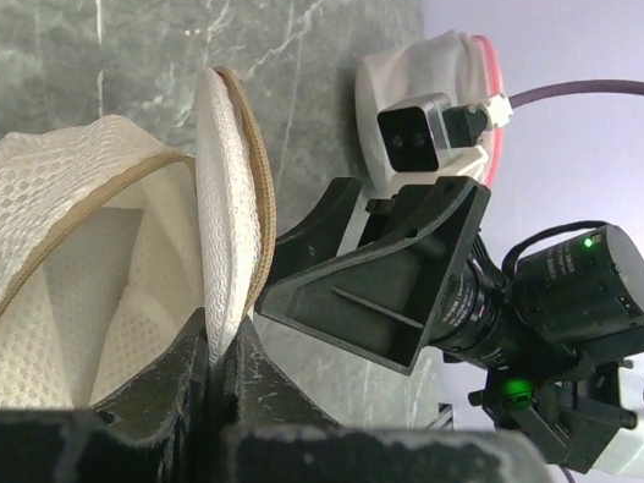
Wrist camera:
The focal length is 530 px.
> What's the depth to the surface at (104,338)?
It's about 23.3 cm away.
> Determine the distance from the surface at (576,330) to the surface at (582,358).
My estimate is 2.8 cm.
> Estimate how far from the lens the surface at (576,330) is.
It's roughly 30.8 cm from the lens.
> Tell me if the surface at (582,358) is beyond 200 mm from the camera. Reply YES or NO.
YES
